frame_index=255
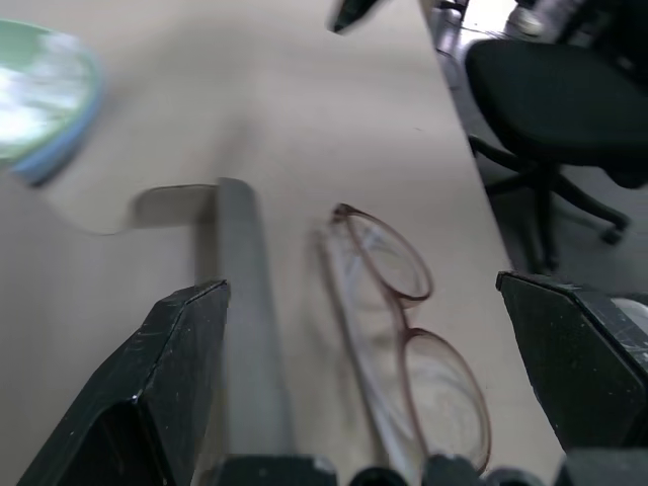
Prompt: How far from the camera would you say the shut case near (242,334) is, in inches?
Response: Roughly 5.4 inches.

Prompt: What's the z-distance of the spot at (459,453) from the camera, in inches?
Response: Somewhere near 5.7 inches.

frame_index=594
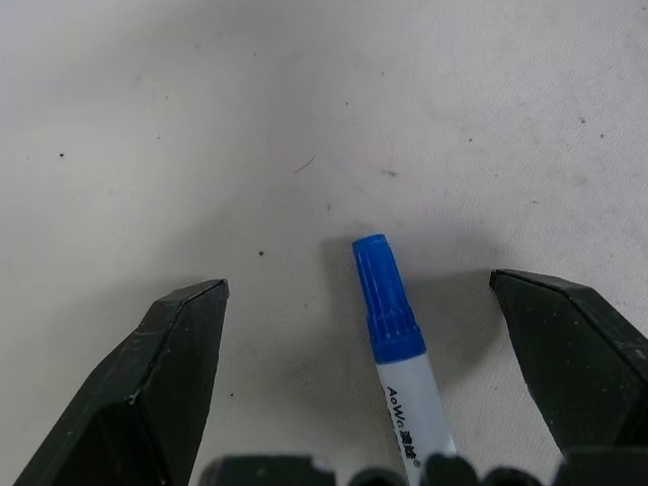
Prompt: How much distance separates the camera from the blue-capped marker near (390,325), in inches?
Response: 3.8 inches, roughly.

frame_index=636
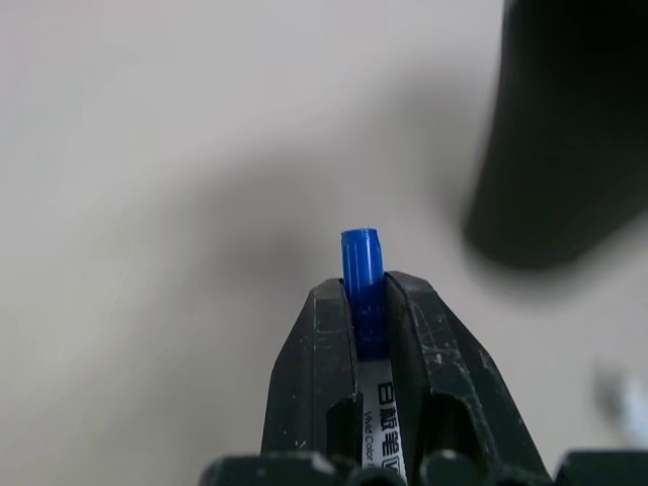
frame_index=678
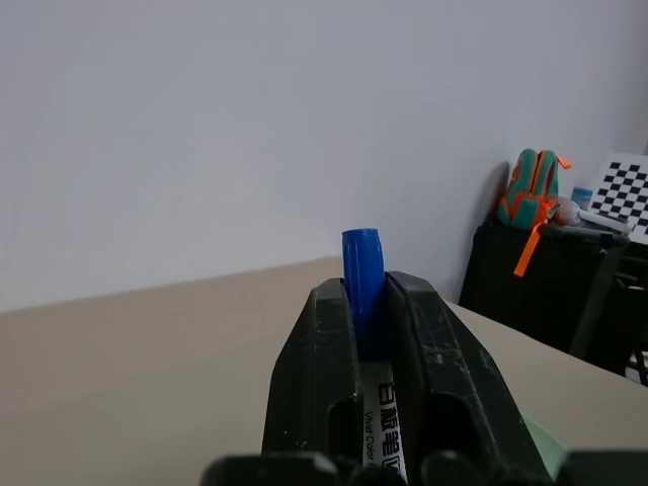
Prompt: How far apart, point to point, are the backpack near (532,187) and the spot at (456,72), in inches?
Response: I get 19.0 inches.

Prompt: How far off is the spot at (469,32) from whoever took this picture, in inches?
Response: I'd estimate 34.0 inches.

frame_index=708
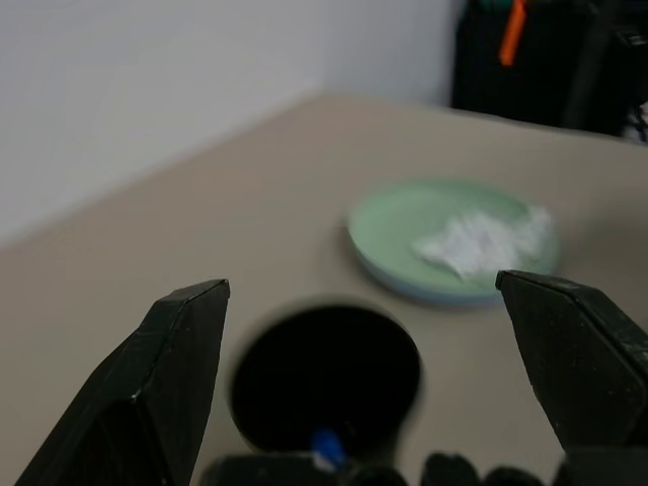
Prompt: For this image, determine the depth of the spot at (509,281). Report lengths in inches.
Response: Roughly 3.9 inches from the viewpoint.

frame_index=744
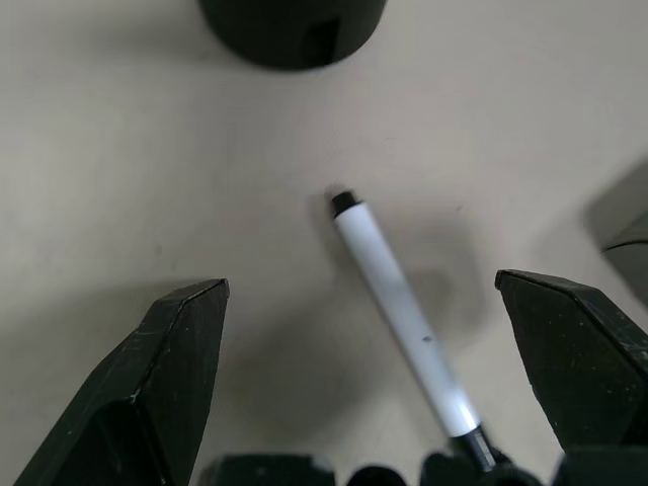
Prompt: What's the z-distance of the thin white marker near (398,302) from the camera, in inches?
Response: Roughly 4.5 inches.

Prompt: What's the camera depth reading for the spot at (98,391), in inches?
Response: 2.3 inches.

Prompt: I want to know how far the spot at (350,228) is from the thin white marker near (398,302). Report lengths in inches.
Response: roughly 1.0 inches

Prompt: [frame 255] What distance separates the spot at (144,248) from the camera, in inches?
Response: It's roughly 7.2 inches from the lens.

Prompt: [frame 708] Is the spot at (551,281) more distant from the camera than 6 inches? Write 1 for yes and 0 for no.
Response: 0

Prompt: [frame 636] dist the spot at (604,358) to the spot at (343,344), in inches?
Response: Best guess: 5.9 inches.

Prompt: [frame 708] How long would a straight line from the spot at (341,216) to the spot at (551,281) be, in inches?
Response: Around 15.2 inches.

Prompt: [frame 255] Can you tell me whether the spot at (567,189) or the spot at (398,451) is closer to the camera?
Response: Should be the spot at (398,451).

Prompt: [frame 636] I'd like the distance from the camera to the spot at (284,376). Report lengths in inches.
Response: Roughly 2.6 inches.

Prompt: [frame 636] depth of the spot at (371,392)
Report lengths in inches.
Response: Roughly 3.6 inches from the viewpoint.

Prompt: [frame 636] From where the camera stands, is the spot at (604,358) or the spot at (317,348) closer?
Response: The nearer one is the spot at (317,348).

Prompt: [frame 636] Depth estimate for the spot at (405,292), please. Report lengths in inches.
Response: Its depth is about 3.3 inches.

